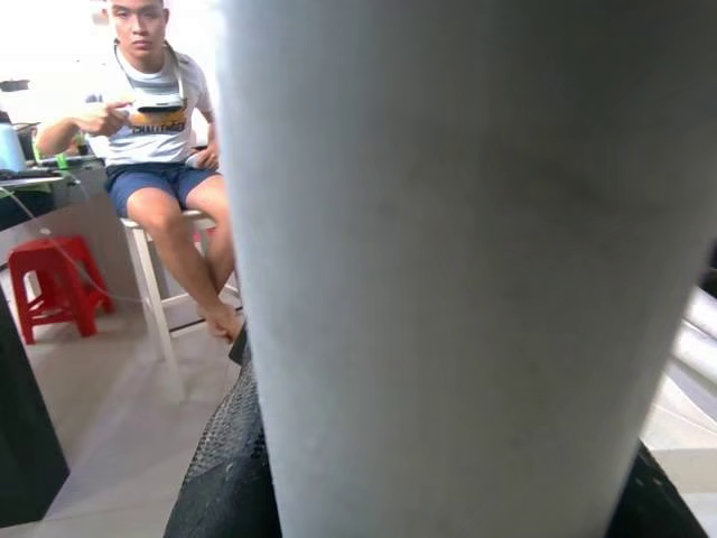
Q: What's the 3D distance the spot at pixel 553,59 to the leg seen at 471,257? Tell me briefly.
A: Approximately 2.0 cm.
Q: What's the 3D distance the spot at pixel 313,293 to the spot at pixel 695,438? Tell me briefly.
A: Approximately 29.9 cm.
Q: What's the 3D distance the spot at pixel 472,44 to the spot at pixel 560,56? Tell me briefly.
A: Approximately 0.8 cm.
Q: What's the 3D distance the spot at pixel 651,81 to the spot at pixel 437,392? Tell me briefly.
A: Approximately 3.9 cm.
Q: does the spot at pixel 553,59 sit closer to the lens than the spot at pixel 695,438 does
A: Yes.
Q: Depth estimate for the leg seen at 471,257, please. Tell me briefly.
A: 4.8 cm or so.
